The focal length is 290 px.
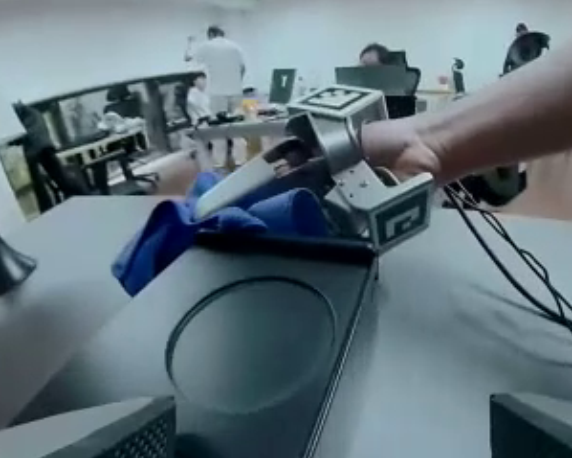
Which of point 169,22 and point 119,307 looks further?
point 169,22

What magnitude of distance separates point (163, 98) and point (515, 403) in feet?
14.304

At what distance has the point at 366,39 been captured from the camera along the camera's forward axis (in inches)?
142.09

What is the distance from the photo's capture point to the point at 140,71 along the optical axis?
10.969 feet

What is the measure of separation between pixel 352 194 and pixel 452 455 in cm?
17.2

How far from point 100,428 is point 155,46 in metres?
4.466

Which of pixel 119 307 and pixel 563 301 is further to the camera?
pixel 119 307

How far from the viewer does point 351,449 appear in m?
0.134

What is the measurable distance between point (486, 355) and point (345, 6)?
4713mm

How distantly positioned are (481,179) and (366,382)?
4.646 feet

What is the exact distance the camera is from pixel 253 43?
420.4 centimetres

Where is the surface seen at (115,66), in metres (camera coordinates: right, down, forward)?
(-2.066, -1.948, 3.062)

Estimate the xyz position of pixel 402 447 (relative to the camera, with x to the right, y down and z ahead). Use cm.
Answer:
(6.3, 12.3, 12.7)

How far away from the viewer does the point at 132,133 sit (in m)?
2.621

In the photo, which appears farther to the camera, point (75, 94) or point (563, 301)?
point (75, 94)

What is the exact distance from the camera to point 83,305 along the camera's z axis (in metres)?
0.294

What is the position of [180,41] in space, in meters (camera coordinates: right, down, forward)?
(-1.514, -2.616, 3.652)

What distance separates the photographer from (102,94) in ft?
9.933

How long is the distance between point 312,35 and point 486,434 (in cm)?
478.3

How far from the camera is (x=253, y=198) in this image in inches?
8.91

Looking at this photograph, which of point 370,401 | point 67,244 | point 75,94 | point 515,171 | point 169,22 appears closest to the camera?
point 370,401

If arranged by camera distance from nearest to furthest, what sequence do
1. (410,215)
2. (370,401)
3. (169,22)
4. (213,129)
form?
(370,401), (410,215), (213,129), (169,22)

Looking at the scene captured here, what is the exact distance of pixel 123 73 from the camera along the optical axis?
10.407 feet
